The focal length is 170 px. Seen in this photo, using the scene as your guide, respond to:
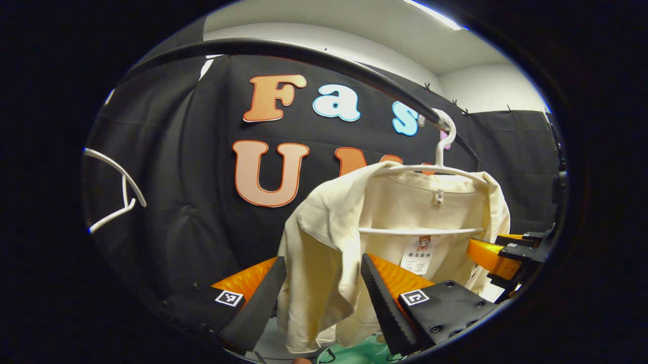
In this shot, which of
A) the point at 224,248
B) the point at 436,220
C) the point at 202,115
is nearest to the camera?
the point at 436,220

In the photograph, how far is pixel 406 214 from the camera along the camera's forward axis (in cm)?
18.5

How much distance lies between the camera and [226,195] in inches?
24.99

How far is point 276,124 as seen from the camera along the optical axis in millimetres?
605

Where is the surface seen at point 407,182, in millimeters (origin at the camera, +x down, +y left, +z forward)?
(-2, -109, 187)

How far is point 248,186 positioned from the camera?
0.62m

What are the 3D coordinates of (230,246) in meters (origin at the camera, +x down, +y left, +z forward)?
(0.370, 0.486, 0.691)

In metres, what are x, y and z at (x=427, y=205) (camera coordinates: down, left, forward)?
(0.032, -0.142, 0.187)

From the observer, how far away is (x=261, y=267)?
0.12 meters

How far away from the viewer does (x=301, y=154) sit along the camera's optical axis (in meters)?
0.62

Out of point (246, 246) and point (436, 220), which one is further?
point (246, 246)

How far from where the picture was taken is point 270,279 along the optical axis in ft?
0.33

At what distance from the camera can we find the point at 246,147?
590mm

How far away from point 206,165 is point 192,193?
163mm

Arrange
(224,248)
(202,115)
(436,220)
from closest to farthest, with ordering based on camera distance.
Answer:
(436,220), (202,115), (224,248)

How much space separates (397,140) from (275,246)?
826 millimetres

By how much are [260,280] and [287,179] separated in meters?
0.55

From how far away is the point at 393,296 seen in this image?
0.07m

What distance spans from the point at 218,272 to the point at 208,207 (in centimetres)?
42.6

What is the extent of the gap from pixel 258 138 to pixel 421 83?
3.667 feet

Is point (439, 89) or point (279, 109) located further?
point (439, 89)

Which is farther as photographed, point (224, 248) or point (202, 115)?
point (224, 248)

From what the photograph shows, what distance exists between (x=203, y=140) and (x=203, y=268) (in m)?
0.71
